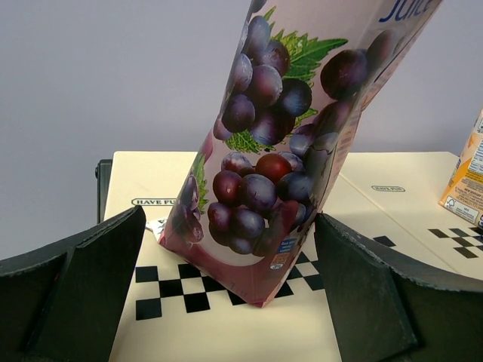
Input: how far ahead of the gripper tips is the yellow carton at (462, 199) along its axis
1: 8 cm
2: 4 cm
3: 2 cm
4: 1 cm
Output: 1
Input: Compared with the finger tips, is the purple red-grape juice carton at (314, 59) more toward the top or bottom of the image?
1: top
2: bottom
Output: 1
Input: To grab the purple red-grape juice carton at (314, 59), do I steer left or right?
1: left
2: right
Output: 2
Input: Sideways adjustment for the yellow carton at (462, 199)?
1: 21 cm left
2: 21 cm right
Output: 2
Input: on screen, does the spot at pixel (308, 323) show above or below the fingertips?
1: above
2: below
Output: 2
